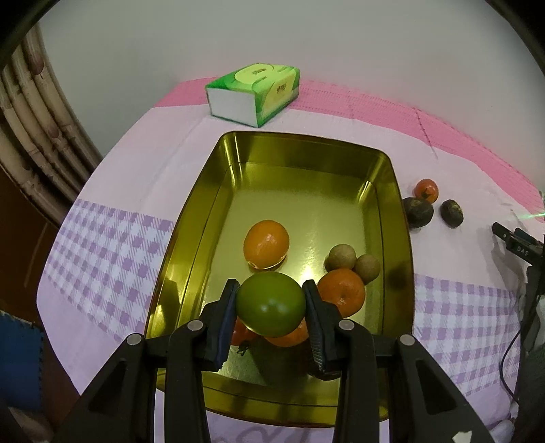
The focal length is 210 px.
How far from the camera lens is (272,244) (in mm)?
156

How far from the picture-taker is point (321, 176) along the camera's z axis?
0.226m

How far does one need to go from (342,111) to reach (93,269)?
43.4cm

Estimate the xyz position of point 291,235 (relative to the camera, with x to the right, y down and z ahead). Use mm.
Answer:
(19, 5, 193)

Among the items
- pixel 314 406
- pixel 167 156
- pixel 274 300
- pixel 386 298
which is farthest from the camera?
pixel 167 156

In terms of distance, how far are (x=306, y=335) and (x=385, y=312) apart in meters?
0.079

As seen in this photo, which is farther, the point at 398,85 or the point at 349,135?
the point at 398,85

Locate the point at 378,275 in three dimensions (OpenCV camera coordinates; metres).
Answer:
(0.089, 0.037, 0.156)

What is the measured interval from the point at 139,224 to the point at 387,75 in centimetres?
51.4

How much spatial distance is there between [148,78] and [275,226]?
0.601 metres

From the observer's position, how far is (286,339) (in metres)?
0.123

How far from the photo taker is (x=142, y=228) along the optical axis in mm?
199

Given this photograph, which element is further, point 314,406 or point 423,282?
point 423,282

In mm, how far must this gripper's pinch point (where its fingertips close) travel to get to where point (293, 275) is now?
49

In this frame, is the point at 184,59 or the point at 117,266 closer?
the point at 117,266

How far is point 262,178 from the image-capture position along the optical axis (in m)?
0.225

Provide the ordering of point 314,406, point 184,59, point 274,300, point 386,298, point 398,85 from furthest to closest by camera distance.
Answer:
point 184,59 → point 398,85 → point 386,298 → point 314,406 → point 274,300

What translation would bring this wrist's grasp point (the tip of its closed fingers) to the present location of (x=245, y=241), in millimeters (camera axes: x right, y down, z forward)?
(-19, -26, 32)

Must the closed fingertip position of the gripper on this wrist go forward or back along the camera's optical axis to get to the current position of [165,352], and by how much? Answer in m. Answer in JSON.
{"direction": "back", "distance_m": 0.066}

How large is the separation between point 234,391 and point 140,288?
0.126 metres

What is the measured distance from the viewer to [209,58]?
350 millimetres

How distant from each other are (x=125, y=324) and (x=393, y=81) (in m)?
0.591

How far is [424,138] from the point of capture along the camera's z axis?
27.9 centimetres

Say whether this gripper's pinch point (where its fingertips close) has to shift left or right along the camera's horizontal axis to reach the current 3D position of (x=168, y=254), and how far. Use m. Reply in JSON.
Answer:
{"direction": "left", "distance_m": 0.073}

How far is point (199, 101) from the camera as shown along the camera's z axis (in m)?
0.333

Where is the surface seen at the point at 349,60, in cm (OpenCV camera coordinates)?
(16.1, -34.8, 29.9)

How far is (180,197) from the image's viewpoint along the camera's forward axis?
0.713 feet
